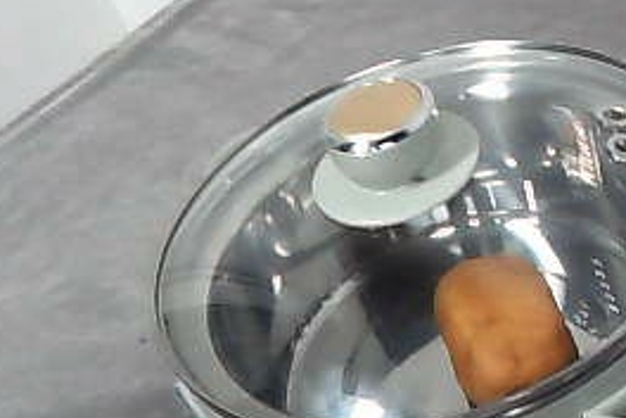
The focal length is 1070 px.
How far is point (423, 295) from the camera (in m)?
0.550
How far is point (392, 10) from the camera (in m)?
0.847
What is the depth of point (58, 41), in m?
1.569
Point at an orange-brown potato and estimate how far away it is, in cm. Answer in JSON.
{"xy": [501, 326], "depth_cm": 44.8}
